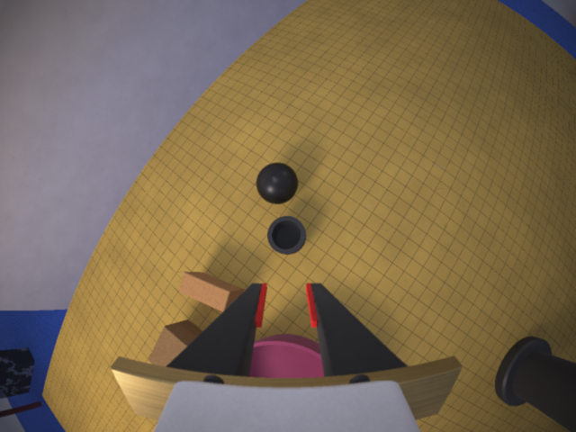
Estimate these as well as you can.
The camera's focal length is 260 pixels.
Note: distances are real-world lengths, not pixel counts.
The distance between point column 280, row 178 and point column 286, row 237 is 62 mm.
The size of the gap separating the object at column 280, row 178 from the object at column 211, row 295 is 93 mm.
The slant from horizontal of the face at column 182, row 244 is 0 degrees.
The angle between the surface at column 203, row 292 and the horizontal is 0 degrees.
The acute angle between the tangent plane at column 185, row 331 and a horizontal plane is 90 degrees.
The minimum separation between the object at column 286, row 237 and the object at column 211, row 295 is 55 mm.
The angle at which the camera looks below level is 75 degrees.
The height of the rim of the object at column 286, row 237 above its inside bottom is 17 mm.
